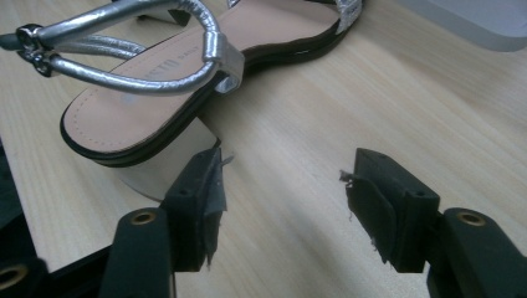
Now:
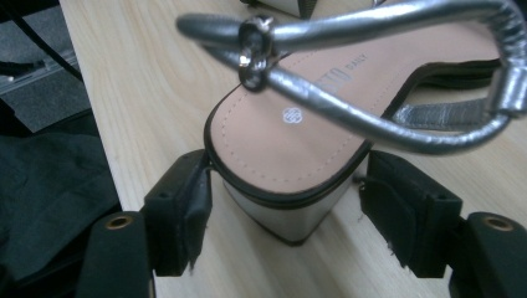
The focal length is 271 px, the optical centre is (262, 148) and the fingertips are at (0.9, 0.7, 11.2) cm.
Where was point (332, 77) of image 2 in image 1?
[164, 67]
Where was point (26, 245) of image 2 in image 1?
out of view
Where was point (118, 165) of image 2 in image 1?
[16, 160]
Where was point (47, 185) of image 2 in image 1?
out of view
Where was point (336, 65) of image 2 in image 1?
[170, 57]
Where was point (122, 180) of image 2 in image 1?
[19, 172]
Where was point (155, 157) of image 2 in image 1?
[50, 149]
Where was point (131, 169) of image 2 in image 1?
[27, 162]
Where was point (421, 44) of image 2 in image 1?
[259, 32]
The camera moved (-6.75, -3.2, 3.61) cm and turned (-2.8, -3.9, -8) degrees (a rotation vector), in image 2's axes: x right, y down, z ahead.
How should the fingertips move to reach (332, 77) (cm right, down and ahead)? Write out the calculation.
Match in image 1: (164, 67)
Lens distortion: small
Corrected for the turn = (164, 67) rotated by (2.8, 3.9, 8) degrees = (196, 43)
Shift in x = 196 − 332 = -136 px
Pixels from centre = 196 − 262 = -66 px
Depth = (focal length × move right − pixels from centre × move ahead) / shift = (271 × (-6.75) − (-66) × 3.61) / (-136) = (-1829.25 − (-238.26)) / (-136) = -1590.99 / (-136) = 11.7 cm
Right of the camera = (x − centre x) × depth / focal length = (332 − 262) × 11.7 / 271 = 3.0 cm
Down from the camera = (y − centre y) × depth / focal length = (77 − 148) × 11.7 / 271 = -3.1 cm
From the fingertips = (right, down, depth) − fingertips = (3.0, -3.1, 11.7) − (0.9, 0.7, 11.2) = (2.1, -3.8, 0.5) cm
Between the fingers? no
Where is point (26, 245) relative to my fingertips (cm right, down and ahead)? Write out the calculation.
Match in image 1: out of view, so can't triangulate
Depth ≈ 19.2 cm
Right of the camera ≈ -16.9 cm
Down from the camera ≈ 6.9 cm
From the fingertips = (right, down, depth) − fingertips = (-16.9, 6.9, 19.2) − (0.9, 0.7, 11.2) = (-17.8, 6.2, 8.0) cm
Between the fingers? no
